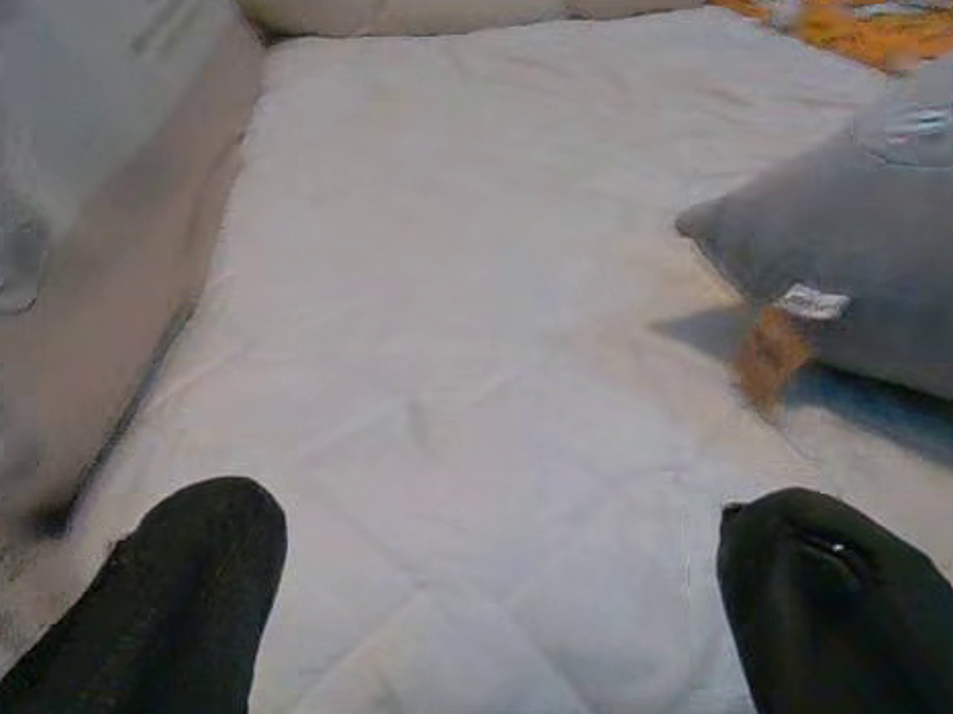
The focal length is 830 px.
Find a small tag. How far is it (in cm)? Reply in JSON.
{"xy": [807, 302], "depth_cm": 39.9}
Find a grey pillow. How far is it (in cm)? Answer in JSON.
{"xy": [933, 215], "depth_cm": 36.2}
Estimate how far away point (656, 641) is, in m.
0.334
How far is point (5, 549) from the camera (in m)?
0.313
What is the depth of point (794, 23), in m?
1.042
